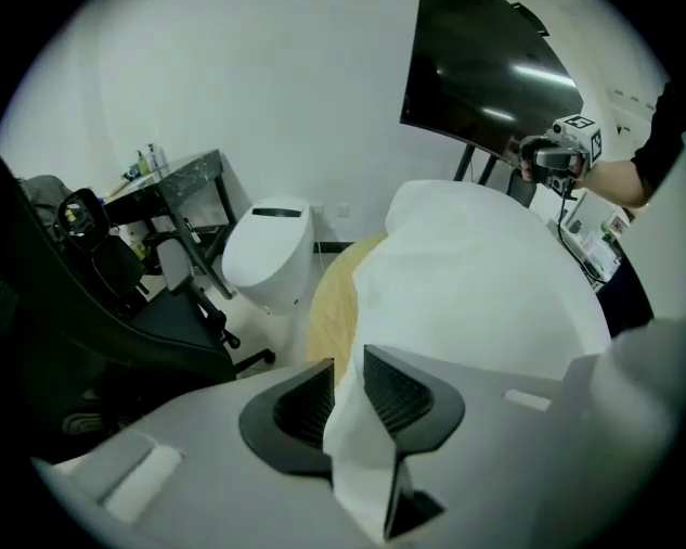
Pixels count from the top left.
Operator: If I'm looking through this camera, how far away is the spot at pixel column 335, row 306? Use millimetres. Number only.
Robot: 276
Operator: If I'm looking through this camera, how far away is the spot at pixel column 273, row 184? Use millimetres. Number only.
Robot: 918
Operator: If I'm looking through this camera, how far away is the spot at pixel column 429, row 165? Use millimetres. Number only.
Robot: 872
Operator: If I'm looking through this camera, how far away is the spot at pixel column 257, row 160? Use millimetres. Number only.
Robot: 784
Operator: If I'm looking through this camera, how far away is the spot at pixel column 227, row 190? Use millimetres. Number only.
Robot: 890
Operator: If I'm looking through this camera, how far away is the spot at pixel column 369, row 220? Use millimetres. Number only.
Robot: 1191
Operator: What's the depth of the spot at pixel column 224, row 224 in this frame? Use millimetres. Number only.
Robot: 1021
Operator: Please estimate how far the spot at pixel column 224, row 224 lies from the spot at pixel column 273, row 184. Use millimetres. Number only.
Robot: 479
